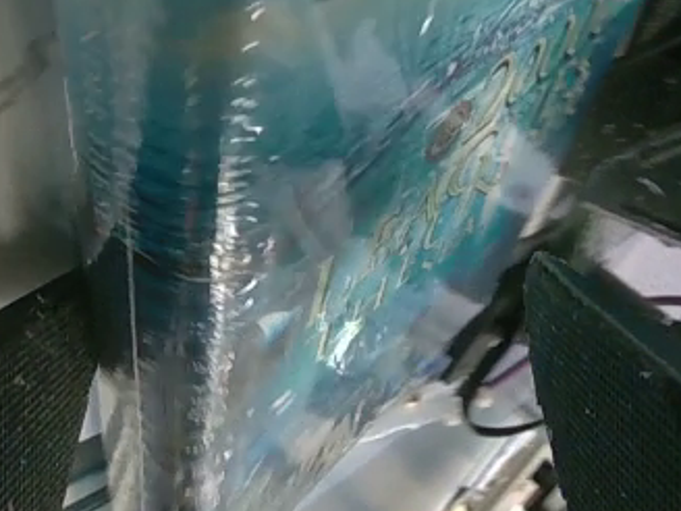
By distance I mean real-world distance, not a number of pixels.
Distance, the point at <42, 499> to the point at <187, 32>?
Somewhere around 3.0in.
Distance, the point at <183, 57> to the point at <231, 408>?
Somewhere around 3.2in.
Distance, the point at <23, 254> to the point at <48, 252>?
Somewhere around 0.2in.
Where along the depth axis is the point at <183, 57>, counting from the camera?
Somewhere near 3.3in.
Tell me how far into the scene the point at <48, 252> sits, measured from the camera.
Somewhere near 5.2in.
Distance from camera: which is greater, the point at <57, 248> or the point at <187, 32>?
The farther one is the point at <57, 248>.
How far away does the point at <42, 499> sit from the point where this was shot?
The point at <42, 499> sits about 4.7in away.
